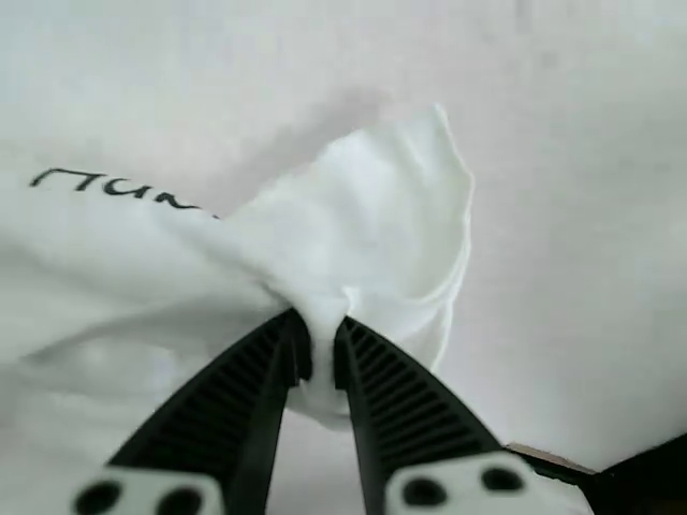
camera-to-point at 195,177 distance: 18.3 centimetres
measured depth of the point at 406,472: 7.6 centimetres
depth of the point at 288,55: 16.2 centimetres
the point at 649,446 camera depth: 26.1 centimetres
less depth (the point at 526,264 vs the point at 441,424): the point at 441,424
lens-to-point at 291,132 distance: 17.5 centimetres
